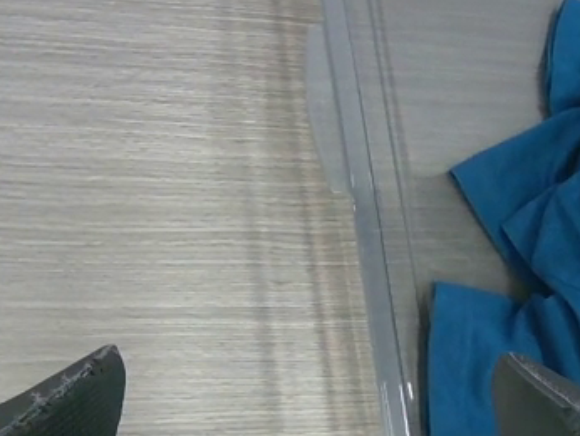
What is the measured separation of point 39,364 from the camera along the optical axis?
35.9 centimetres

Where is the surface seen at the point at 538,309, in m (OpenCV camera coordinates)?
(0.145, 0.053, 0.373)

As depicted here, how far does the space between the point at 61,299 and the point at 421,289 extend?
211 millimetres

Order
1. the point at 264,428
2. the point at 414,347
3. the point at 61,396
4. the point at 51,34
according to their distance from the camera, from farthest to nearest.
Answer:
the point at 51,34, the point at 414,347, the point at 264,428, the point at 61,396

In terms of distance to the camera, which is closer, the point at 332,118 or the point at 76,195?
the point at 76,195

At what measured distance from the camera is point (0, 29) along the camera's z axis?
0.415 m

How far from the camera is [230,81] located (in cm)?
42.7

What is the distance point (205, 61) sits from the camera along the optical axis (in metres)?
0.428

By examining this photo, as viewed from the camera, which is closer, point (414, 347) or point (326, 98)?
point (414, 347)

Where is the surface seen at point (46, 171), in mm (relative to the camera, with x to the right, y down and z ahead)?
(-140, -26, 392)

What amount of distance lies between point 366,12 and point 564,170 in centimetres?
16.8

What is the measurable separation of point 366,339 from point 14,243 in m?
0.208

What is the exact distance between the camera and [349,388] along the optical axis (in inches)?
14.88

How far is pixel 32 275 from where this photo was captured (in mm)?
373

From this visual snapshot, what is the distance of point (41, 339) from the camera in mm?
363

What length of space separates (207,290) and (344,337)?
85 mm

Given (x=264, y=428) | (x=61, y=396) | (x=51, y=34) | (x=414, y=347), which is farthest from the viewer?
(x=51, y=34)

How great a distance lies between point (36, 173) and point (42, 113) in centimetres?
3.8

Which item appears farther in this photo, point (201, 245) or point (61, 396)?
point (201, 245)

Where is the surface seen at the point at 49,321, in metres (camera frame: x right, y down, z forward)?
(-0.133, 0.057, 0.367)

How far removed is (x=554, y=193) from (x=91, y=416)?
0.341m

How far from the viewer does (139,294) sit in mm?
378

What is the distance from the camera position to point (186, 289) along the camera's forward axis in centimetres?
38.3
